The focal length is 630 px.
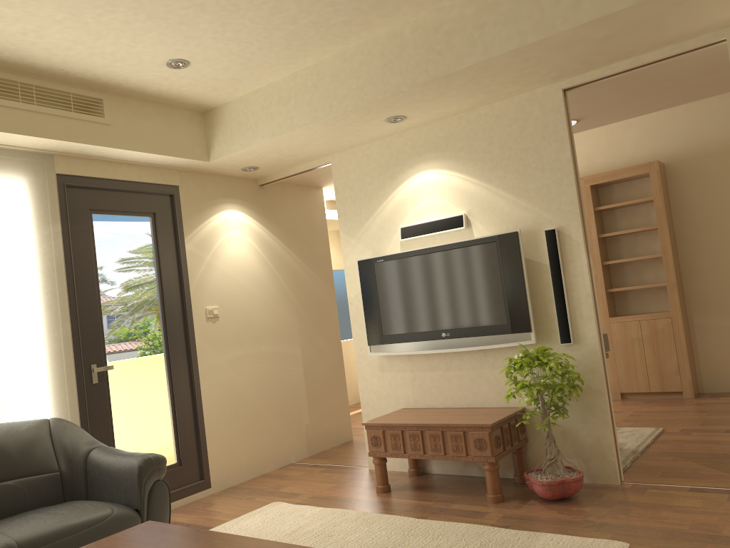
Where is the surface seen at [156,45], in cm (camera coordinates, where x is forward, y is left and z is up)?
(377, 124, 136)

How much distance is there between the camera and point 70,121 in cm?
412

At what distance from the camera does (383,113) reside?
14.2ft

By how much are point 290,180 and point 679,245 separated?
412 cm

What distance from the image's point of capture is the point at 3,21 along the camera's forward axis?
130 inches

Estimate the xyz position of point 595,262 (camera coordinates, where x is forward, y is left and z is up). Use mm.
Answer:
(6898, -2516, 128)

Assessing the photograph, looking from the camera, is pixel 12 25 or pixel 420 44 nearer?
pixel 12 25

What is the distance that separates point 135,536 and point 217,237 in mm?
3124

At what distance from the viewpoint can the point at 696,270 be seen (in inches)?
259

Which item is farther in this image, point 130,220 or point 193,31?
point 130,220

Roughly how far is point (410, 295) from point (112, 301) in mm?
2172

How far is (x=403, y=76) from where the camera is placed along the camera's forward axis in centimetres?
391

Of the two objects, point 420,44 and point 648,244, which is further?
point 648,244

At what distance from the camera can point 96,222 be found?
4561 millimetres

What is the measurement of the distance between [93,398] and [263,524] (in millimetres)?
1448

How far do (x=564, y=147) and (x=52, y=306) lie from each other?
3.51 m

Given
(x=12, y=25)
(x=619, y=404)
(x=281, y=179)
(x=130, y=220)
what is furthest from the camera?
(x=619, y=404)

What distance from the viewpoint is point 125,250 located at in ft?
15.5

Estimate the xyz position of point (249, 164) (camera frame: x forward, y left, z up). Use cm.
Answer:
(524, 96, 91)

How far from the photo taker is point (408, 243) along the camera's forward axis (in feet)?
15.9

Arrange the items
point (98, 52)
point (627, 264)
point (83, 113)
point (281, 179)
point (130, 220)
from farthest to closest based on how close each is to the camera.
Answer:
point (627, 264) > point (281, 179) > point (130, 220) > point (83, 113) > point (98, 52)

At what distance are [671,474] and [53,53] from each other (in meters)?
4.59

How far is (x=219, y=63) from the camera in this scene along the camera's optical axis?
13.6 ft
